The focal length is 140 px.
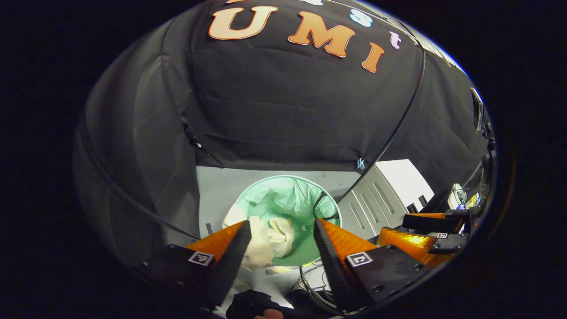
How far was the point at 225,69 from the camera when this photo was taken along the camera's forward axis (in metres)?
0.52

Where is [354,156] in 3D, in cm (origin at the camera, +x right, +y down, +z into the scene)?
(54.6, -4.2, 99.4)

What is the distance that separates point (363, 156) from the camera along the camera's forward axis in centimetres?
97.2

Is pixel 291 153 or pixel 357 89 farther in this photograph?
pixel 291 153

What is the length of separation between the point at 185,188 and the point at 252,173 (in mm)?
440

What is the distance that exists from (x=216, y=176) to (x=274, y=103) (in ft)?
2.04

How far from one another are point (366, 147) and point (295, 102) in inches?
24.98

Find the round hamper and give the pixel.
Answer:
(290, 195)

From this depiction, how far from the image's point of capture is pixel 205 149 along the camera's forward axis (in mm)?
826

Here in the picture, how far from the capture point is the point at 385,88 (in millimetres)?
615

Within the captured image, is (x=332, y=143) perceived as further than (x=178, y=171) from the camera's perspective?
Yes

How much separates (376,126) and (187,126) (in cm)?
121.1

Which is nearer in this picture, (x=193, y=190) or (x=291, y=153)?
(x=193, y=190)

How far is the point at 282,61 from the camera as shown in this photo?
52.4cm

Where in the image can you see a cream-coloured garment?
(264, 239)

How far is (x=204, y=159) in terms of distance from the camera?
34.04 inches

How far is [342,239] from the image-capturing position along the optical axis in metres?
0.09

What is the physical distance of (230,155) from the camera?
878mm

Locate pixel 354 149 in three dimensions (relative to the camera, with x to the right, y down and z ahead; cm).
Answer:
(52.5, -10.0, 95.2)
